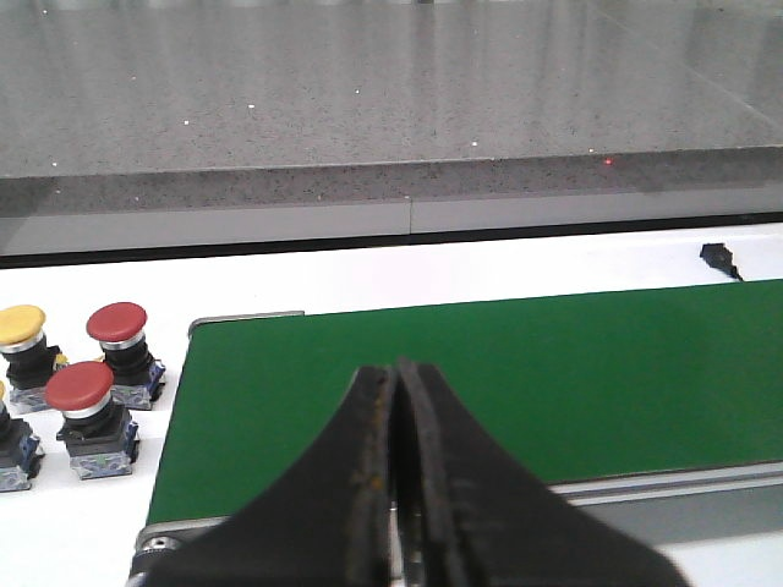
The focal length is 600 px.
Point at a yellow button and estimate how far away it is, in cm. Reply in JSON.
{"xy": [20, 321], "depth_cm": 41.2}
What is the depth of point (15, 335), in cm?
40.2
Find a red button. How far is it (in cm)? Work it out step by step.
Pixel: (120, 321)
Endpoints: (88, 322), (144, 322)
Apparent span = 144 - 88 = 56 px
Actual span ≈ 3.6 cm
Depth = focal length * actual span / apparent span = 600 * 3.6 / 56 = 38.6 cm
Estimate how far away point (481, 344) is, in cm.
39.8
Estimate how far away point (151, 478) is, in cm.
39.7
